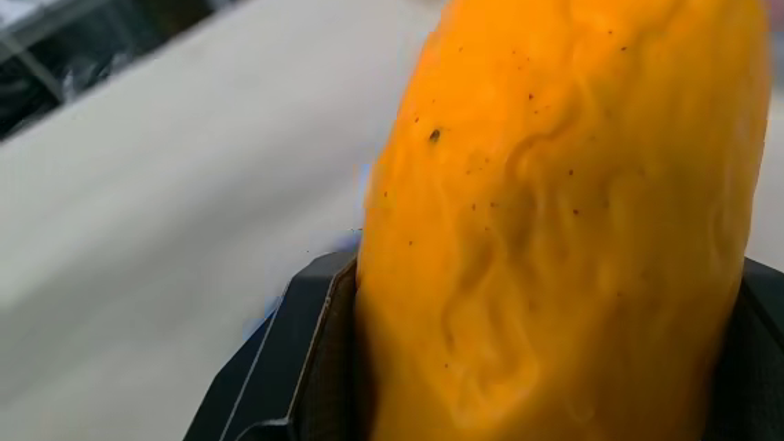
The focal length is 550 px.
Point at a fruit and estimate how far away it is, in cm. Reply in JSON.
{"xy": [558, 206], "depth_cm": 5.7}
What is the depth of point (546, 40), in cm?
6.1
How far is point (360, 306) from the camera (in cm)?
7.2
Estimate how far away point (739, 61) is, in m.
0.062
